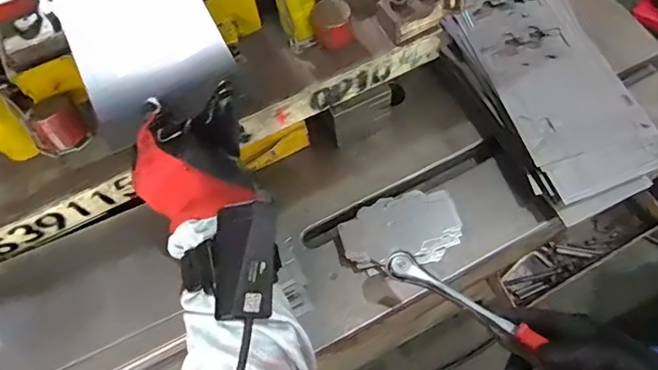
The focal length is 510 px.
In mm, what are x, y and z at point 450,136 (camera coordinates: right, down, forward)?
(158, -63, 644)

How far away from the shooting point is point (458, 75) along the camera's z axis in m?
0.637

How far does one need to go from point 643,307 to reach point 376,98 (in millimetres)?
1421

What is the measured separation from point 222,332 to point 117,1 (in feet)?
1.096

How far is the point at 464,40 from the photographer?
627mm

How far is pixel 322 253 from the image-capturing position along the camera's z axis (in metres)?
0.583

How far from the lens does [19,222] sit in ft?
1.640

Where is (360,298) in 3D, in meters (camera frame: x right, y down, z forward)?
(0.036, 0.127, 0.575)

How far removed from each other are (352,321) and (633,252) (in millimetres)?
1438

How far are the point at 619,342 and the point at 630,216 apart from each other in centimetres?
52.5

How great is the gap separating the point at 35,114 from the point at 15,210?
0.092 metres

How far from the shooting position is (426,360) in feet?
4.506

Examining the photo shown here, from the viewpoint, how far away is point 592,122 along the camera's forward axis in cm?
56.0

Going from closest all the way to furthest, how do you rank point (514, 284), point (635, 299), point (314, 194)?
point (314, 194)
point (514, 284)
point (635, 299)

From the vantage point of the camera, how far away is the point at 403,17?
513 millimetres

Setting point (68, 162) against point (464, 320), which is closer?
point (68, 162)

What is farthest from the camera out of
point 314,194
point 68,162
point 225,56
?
point 314,194

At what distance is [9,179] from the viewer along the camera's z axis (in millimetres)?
519

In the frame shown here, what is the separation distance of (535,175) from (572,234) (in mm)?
349

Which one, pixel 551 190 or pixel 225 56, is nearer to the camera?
pixel 225 56

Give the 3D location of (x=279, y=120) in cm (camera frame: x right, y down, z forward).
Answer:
(-5.1, -6.8, 53.9)

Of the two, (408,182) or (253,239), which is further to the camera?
(408,182)

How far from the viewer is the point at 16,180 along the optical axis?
1.700ft
